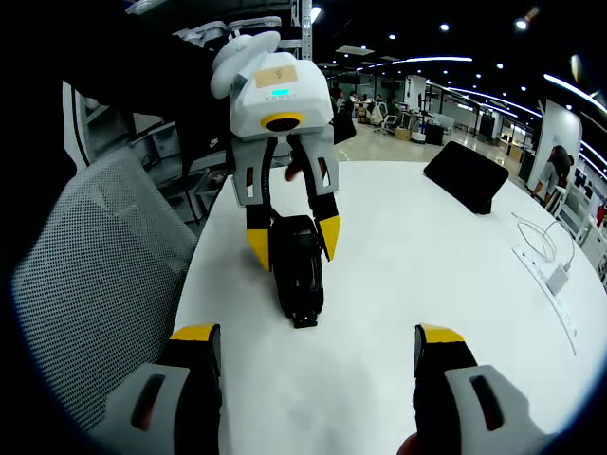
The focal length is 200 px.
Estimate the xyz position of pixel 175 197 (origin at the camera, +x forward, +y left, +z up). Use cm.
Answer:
(121.8, 98.9, 26.0)

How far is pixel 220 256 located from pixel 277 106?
0.23 metres

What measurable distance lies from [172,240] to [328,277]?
0.24 metres

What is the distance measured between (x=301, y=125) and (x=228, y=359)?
0.21 m

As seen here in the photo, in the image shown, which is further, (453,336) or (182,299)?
(182,299)

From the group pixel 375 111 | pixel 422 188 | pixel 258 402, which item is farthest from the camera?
pixel 375 111

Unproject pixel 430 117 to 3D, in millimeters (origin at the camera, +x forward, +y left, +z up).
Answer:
(3744, -2944, 2880)

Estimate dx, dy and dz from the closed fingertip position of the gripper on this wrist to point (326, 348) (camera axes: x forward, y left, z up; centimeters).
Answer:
(4.4, -1.1, -4.8)

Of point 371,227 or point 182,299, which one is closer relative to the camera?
point 182,299

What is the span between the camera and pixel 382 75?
4.39 metres

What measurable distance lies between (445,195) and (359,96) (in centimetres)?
592.6

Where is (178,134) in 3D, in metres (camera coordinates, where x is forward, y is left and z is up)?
(0.905, 0.791, 0.592)

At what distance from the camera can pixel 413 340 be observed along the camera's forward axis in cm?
16.6

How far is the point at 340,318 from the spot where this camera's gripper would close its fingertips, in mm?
79

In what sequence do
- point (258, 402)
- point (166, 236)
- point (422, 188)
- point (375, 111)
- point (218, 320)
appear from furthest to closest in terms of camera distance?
point (375, 111), point (422, 188), point (166, 236), point (218, 320), point (258, 402)

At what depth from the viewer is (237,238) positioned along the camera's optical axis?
301mm

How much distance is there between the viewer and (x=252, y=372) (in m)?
0.15

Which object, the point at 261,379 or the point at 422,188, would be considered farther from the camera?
the point at 422,188

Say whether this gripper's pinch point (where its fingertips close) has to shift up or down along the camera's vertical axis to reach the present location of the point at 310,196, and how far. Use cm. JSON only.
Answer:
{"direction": "up", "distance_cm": 9.5}

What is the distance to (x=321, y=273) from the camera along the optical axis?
182 mm

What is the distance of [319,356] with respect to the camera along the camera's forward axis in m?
0.16

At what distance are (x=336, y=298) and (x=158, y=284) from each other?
0.774 ft

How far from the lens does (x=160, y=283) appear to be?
0.21m

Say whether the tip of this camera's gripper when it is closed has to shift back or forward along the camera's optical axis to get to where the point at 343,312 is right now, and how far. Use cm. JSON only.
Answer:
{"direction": "forward", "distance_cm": 7.5}

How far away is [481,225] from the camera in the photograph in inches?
12.36

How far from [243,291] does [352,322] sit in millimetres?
129

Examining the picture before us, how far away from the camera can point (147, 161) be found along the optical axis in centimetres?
102.4
